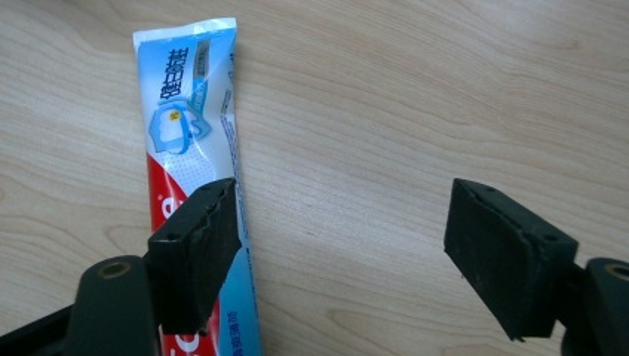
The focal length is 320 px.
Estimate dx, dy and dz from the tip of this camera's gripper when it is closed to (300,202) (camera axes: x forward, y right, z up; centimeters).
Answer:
(6.1, -1.6, -0.7)

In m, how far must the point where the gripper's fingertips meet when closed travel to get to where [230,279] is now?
0.058

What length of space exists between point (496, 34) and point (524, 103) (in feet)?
0.176

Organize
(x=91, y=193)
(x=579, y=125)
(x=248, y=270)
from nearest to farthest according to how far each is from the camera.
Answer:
(x=248, y=270) → (x=91, y=193) → (x=579, y=125)

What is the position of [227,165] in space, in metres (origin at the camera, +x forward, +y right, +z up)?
(0.153, -0.041, 0.006)

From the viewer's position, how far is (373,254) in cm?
16.9

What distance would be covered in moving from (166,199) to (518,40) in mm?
246

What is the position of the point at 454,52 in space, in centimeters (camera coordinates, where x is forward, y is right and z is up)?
(21.4, 9.4, 8.3)

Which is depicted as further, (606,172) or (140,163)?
(606,172)

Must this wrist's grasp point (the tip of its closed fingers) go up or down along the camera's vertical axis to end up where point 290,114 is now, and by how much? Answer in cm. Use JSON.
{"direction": "up", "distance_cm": 4.3}

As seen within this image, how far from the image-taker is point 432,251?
173mm

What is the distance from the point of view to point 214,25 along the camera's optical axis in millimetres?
181

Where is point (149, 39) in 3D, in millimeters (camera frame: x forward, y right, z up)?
(179, -92, 77)

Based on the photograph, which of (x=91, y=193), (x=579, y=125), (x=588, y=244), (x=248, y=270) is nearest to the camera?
(x=248, y=270)

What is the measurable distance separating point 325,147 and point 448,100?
0.086m

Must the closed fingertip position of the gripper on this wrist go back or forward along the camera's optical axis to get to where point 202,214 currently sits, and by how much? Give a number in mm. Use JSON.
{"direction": "back", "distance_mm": 34}

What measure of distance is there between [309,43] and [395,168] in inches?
3.74

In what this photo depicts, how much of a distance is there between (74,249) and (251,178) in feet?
0.297

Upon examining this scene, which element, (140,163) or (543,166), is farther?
(543,166)

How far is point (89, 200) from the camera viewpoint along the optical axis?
0.161m

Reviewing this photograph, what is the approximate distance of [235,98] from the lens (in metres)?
0.187

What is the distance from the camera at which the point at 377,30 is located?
0.212 m

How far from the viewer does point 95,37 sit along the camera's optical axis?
188 mm

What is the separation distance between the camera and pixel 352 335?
0.157 meters

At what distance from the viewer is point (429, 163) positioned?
0.188m

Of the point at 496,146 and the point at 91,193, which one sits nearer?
the point at 91,193

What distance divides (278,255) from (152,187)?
0.067 meters
